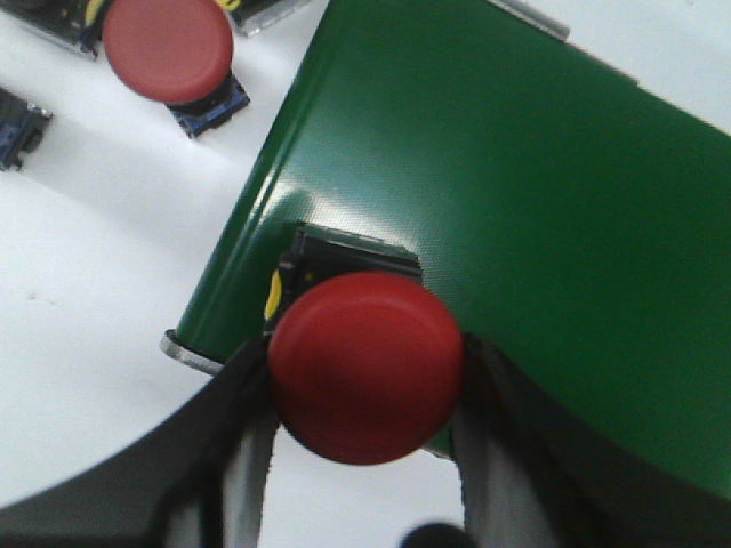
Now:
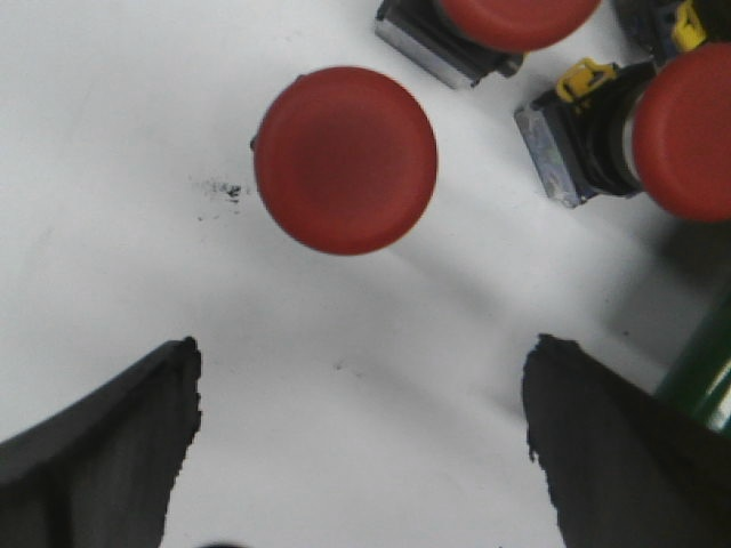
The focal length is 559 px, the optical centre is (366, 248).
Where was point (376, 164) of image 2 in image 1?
out of view
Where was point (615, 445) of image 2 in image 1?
on the gripper
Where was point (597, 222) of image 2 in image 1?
[239, 153]
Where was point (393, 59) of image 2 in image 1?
[37, 41]
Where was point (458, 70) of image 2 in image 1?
[57, 34]
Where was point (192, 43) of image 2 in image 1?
out of view
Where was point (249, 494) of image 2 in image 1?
out of view
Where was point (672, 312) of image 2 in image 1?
hidden
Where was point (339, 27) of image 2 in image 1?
out of view
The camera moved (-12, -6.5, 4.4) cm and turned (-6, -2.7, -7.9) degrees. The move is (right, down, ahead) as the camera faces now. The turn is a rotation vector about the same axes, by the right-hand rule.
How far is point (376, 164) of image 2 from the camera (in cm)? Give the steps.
Same point in image 1: out of view, so can't triangulate
Depth by eye: about 11.5 cm
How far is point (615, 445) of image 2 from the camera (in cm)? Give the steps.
Same point in image 1: it moves with the camera, so can't triangulate
Depth by eye: about 8.5 cm
